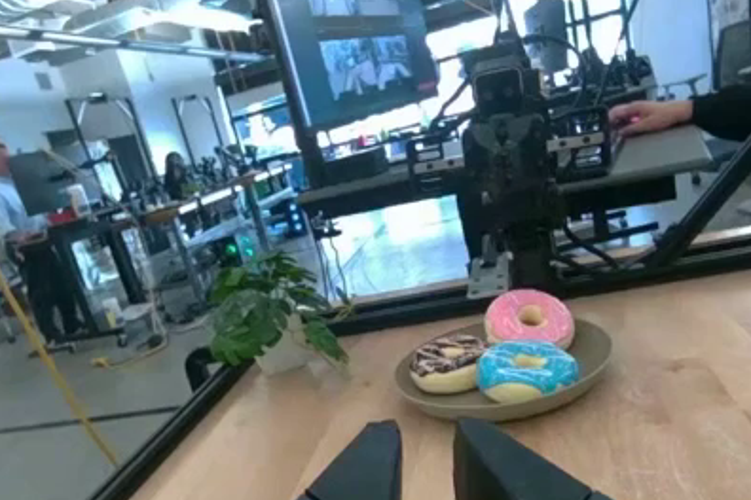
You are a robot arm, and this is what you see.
the blue-iced donut at (x=524, y=368) max extent (millimetres):
80
the blue-iced donut at (x=524, y=368) camera depth (millimetres):
504
distance from the blue-iced donut at (x=524, y=368) to the grey plate at (x=596, y=347) (millimetres):
94
viewer distance to the pink-iced donut at (x=530, y=317) (millimetres):
576
